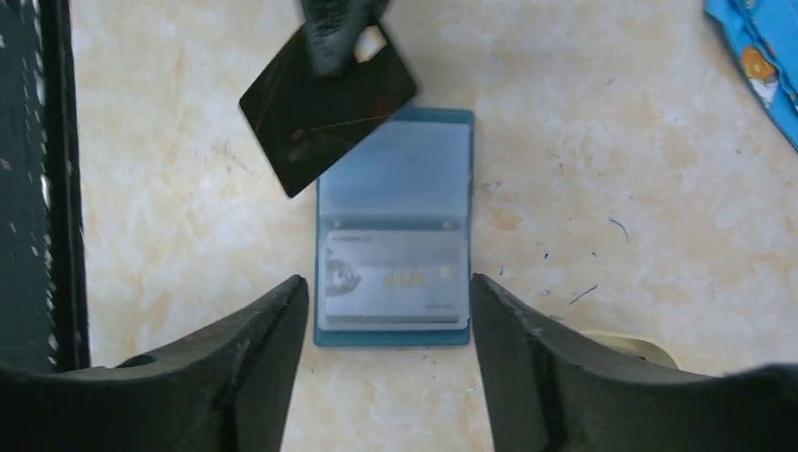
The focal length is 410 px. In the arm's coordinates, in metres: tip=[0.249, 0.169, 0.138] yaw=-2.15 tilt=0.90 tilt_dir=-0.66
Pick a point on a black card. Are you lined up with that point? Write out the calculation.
Black card: pixel (311, 113)
Spot straight below the gripper: (373, 265)
Gap right in the picture ≈ -0.030 m
Gap up in the picture ≈ 0.068 m
Picture right, in the arm's axes = (cos(yaw), sin(yaw)) = (cos(-2.15), sin(-2.15)) = (-0.547, -0.837)
Picture up, in the arm's axes = (-sin(yaw), cos(yaw)) = (0.837, -0.547)
Move = gap right · picture right + gap up · picture up = -0.030 · (-0.547, -0.837) + 0.068 · (0.837, -0.547) = (0.073, -0.012) m
New position = tip + move = (0.249, 0.169) + (0.073, -0.012) = (0.322, 0.157) m
Distance to move = √(0.073² + (-0.012)²) = 0.074 m
Lined up (within 0.02 m)? 0.074 ≥ 0.02, so no
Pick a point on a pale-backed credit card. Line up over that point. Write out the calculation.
Pale-backed credit card: pixel (394, 272)
Spot straight below the gripper: (373, 265)
Gap right in the picture ≈ 0.014 m
Gap up in the picture ≈ -0.004 m
Picture right, in the arm's axes = (cos(yaw), sin(yaw)) = (cos(-2.15), sin(-2.15)) = (-0.547, -0.837)
Picture up, in the arm's axes = (-sin(yaw), cos(yaw)) = (0.837, -0.547)
Move = gap right · picture right + gap up · picture up = 0.014 · (-0.547, -0.837) + (-0.004) · (0.837, -0.547) = (-0.011, -0.010) m
New position = tip + move = (0.249, 0.169) + (-0.011, -0.010) = (0.238, 0.159) m
Distance to move = √((-0.011)² + (-0.010)²) = 0.015 m
Lined up already (within 0.02 m)? 0.015 < 0.02, so yes
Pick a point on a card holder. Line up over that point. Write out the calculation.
Card holder: pixel (394, 190)
Spot straight below the gripper: (373, 265)
Gap right in the picture ≈ 0.013 m
Gap up in the picture ≈ 0.048 m
Picture right, in the arm's axes = (cos(yaw), sin(yaw)) = (cos(-2.15), sin(-2.15)) = (-0.547, -0.837)
Picture up, in the arm's axes = (-sin(yaw), cos(yaw)) = (0.837, -0.547)
Move = gap right · picture right + gap up · picture up = 0.013 · (-0.547, -0.837) + 0.048 · (0.837, -0.547) = (0.033, -0.037) m
New position = tip + move = (0.249, 0.169) + (0.033, -0.037) = (0.282, 0.132) m
Distance to move = √(0.033² + (-0.037)²) = 0.050 m
Lined up already (within 0.02 m)? 0.050 ≥ 0.02, so no
